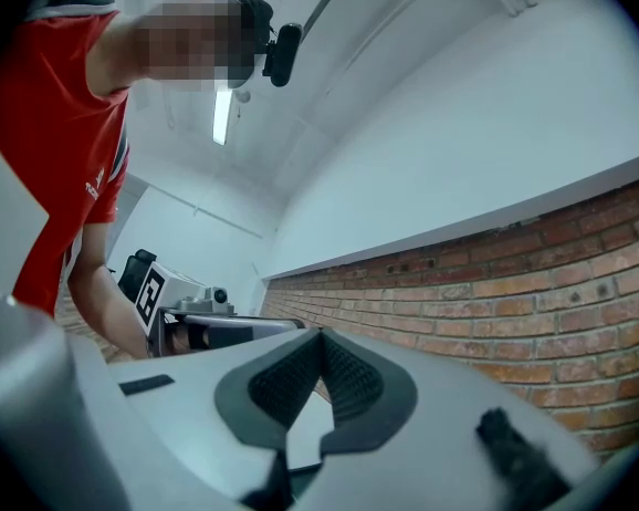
1. How far away does the spot at pixel (297, 308) sit from the point where this was shot? A rough figure will do. Answer in a sentence.
The spot at pixel (297, 308) sits 1.4 metres from the camera.
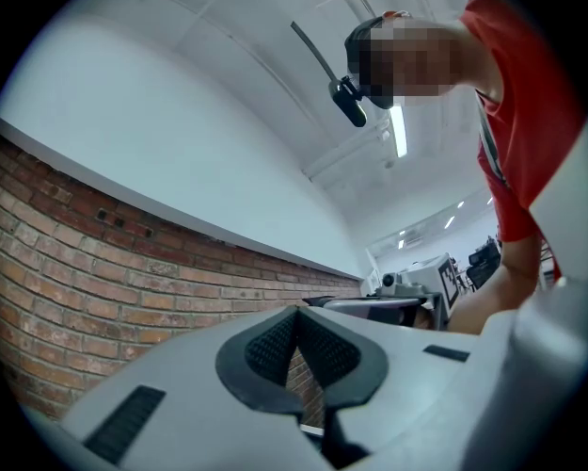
2. How far away does the spot at pixel (333, 193) sit from the point where this was shot? A rough figure will do. Answer in a sentence.
The spot at pixel (333, 193) sits 3.0 metres from the camera.
